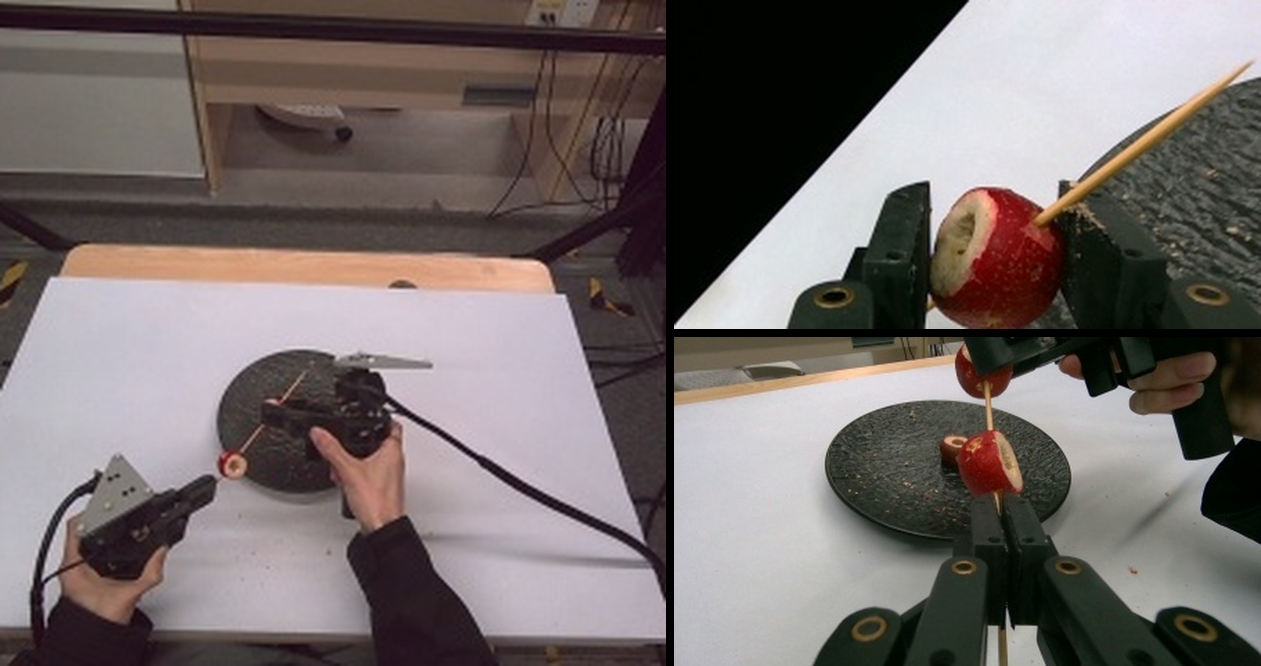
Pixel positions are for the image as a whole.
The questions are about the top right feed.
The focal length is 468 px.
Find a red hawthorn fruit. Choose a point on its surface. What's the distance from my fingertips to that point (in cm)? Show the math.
Where the fingertips would meet: pixel (999, 231), depth ≈ 11.2 cm
Red hawthorn fruit: pixel (997, 259), depth ≈ 8.9 cm
Ahead = object depth − fingertip depth = 8.9 − 11.2 = -2.3 cm
Right of the fingertips ≈ -0.2 cm
Down from the fingertips ≈ 0.4 cm
Distance = √(ahead² + right² + down²) = √((-2.3)² + (-0.2)² + 0.4²) = 2.3 cm
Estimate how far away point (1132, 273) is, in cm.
7.3
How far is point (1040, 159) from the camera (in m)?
0.292
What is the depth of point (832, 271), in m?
0.354
